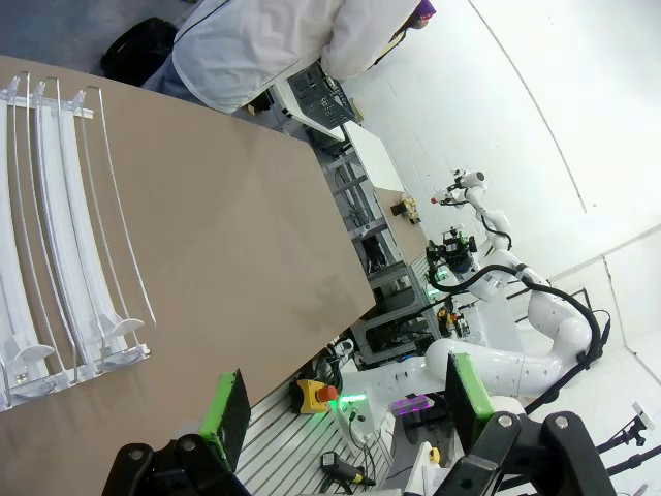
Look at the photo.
The distance between the lens and the surface at (461, 19) is 3.55 m.
Along the camera's viewing axis, the dispenser seen at (62, 238) is 0.36 m out.
The surface at (503, 147) is at a depth of 3.72 m.
The surface at (340, 389) is at a depth of 1.04 m.
Along the camera's viewing axis, the surface at (347, 438) is 1.01 m out.
The depth of the surface at (556, 118) is 3.39 m.
The distance from the camera to the surface at (565, 283) is 3.72 m.
